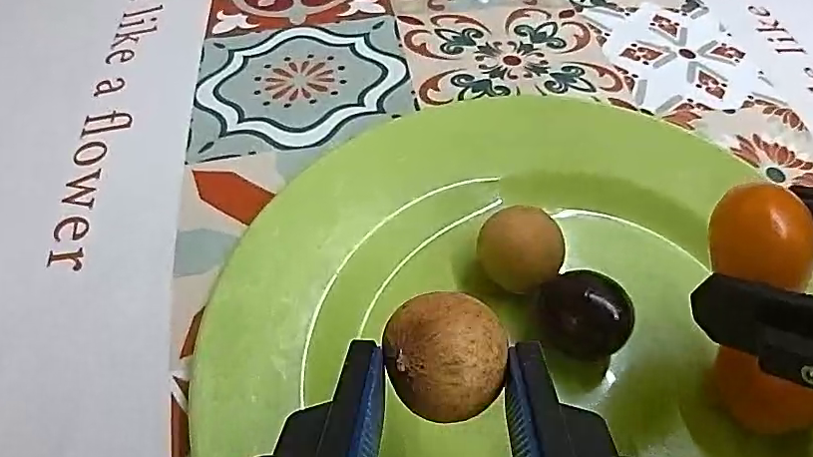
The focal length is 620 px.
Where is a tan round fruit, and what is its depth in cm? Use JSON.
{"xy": [519, 247], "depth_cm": 18.1}
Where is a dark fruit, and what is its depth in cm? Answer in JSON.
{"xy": [587, 314], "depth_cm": 16.9}
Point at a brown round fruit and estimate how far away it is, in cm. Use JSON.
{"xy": [447, 356], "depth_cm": 11.2}
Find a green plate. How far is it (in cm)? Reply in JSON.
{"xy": [272, 284], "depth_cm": 17.7}
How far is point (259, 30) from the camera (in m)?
0.299
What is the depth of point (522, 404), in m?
0.101
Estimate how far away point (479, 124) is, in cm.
22.6
